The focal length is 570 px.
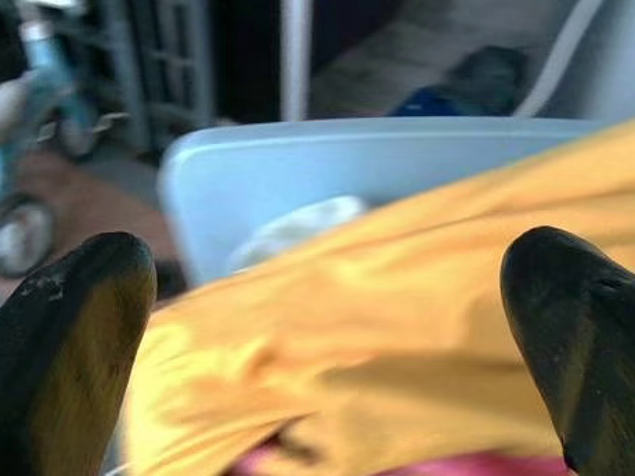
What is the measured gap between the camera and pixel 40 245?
111.7 centimetres

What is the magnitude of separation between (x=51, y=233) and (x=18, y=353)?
3.902 feet

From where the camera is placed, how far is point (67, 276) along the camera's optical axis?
76mm

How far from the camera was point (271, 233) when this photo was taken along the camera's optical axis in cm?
39.5

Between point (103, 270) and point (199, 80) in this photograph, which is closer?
point (103, 270)

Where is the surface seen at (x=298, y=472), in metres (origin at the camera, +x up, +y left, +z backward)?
(-0.096, 0.008, -0.234)

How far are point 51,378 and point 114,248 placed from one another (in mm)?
29

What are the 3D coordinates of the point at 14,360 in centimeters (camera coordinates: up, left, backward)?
(-1.3, 3.3, -6.1)

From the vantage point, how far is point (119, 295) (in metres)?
0.086

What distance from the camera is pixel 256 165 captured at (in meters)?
0.406

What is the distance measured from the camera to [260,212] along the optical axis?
42.1 centimetres

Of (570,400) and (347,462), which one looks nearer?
(570,400)

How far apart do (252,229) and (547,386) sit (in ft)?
1.142

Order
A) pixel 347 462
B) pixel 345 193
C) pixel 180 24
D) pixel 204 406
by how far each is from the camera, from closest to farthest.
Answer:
pixel 347 462
pixel 204 406
pixel 345 193
pixel 180 24

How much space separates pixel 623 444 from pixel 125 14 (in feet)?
4.175

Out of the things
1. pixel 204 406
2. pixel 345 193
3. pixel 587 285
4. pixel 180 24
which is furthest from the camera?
pixel 180 24

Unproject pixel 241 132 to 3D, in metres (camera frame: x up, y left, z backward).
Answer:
(0.077, 0.055, -0.410)

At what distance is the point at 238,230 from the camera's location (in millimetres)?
427

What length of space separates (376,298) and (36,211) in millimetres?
1013

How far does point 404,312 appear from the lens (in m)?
0.254

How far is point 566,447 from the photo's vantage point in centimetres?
8.5

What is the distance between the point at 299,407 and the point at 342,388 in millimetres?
22
